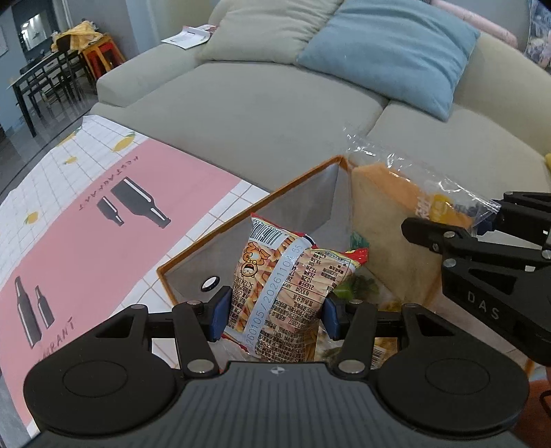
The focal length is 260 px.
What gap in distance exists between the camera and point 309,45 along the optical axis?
22.81 inches

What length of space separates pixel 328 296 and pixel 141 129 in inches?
24.35

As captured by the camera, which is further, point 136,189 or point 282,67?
point 282,67

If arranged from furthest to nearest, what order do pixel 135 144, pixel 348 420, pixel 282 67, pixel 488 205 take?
pixel 282 67, pixel 135 144, pixel 488 205, pixel 348 420

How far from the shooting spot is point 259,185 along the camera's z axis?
39.1cm

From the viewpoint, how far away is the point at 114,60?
172.6 cm

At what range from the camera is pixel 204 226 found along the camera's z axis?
1.146 ft

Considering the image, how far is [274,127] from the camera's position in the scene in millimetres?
476

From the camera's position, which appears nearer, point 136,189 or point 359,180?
point 359,180

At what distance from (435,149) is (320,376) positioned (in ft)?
1.643

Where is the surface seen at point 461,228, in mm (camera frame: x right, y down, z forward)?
(98, -1, 112)

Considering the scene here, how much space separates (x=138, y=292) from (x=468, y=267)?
0.343m

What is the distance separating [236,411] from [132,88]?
96.0 cm

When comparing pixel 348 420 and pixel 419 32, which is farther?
pixel 419 32

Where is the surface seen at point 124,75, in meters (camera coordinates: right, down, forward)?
(-0.553, -0.557, 0.682)

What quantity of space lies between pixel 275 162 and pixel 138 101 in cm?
57.7

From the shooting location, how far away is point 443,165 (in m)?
0.390

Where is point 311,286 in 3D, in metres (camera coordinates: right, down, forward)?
(0.016, 0.027, 0.121)

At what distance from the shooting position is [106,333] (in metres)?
0.071

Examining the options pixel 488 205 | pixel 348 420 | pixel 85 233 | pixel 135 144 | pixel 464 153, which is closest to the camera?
pixel 348 420

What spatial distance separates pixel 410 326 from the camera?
7.5 cm

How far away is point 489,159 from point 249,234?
1.753 ft

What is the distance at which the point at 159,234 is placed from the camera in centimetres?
34.6
